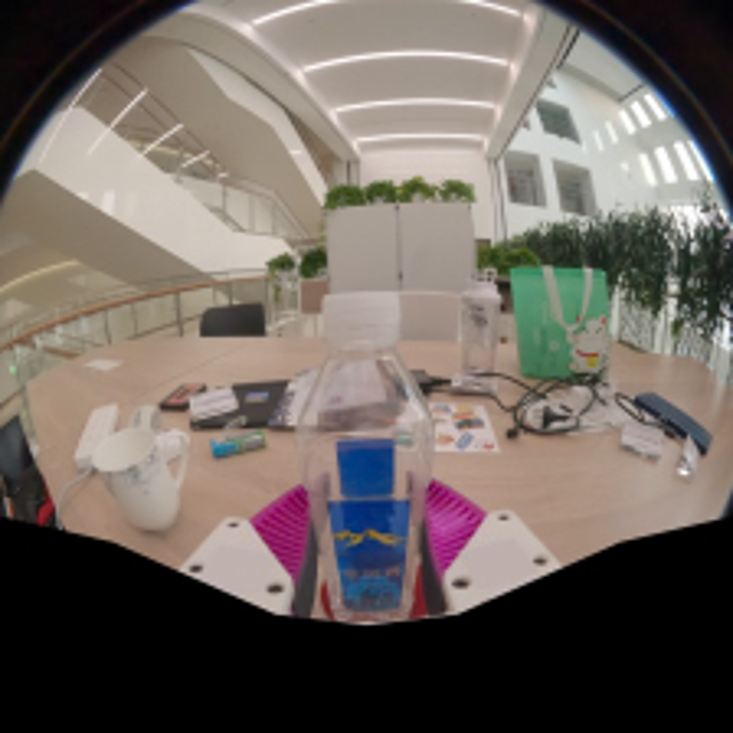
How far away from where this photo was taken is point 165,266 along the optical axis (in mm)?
3189

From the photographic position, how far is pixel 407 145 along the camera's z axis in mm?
5842

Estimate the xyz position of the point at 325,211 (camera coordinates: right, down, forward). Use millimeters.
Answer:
(-482, -1736, 2874)

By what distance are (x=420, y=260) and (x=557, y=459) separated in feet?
9.181

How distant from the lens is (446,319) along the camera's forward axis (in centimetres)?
102.0

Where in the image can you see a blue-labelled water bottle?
(371, 492)

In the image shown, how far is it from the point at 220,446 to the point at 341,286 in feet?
9.545

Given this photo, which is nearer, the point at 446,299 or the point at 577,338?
the point at 577,338

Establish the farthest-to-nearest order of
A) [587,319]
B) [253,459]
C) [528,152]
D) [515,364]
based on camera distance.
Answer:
[528,152], [515,364], [587,319], [253,459]

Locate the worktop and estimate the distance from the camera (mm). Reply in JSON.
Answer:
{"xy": [492, 476], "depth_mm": 304}

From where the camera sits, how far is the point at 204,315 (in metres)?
1.574

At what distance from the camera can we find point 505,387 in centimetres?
54.7

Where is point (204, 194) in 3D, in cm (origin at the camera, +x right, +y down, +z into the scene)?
(-279.4, -290.3, 360.0)

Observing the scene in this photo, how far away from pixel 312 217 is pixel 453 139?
437.0cm

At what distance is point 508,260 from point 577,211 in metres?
4.459

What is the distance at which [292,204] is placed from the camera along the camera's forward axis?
19.592 feet

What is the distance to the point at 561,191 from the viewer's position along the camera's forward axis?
4.481 m

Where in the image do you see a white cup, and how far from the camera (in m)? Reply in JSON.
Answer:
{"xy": [145, 482], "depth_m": 0.184}

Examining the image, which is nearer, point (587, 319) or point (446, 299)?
point (587, 319)

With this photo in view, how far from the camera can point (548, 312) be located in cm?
52.1
